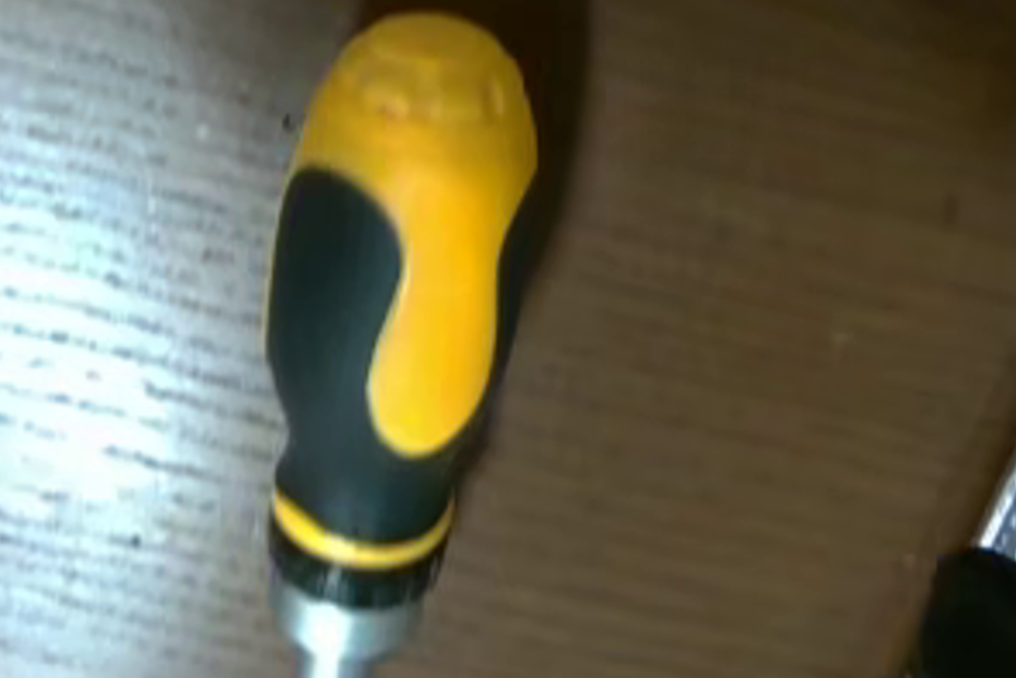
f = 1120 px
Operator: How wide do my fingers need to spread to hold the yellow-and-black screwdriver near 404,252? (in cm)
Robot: 2.6 cm wide.
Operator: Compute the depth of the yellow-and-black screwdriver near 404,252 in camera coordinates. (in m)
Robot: The depth is 0.120 m.
